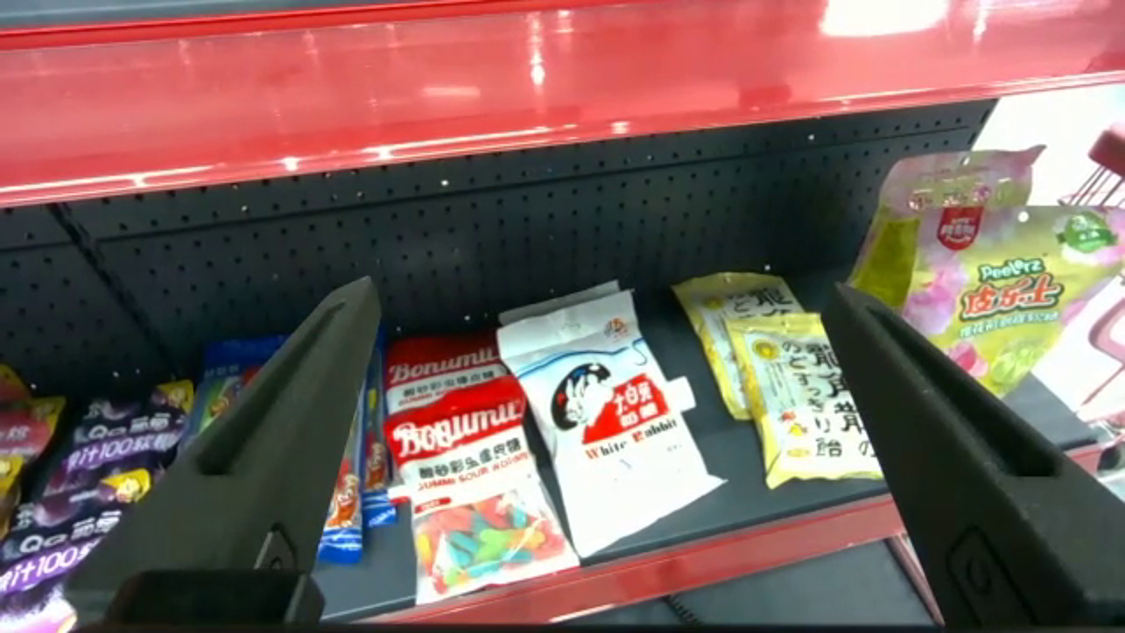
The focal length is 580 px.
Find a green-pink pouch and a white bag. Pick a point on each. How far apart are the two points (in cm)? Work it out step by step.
Green-pink pouch: at (1002, 262), depth ≈ 48.2 cm
White bag: at (607, 414), depth ≈ 51.7 cm
Gap across the image ≈ 35.6 cm
Depth gap = 51.7 − 48.2 = 3.5 cm
Total distance = √(gap across the image² + depth gap²) = √(35.6² + 3.5²) = 35.8 cm
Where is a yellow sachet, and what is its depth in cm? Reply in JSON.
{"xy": [800, 396], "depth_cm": 54.7}
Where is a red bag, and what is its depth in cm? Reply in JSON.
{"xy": [457, 422], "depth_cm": 49.9}
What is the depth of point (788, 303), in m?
0.644
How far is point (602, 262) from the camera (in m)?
0.636
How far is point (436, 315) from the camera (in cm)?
62.9
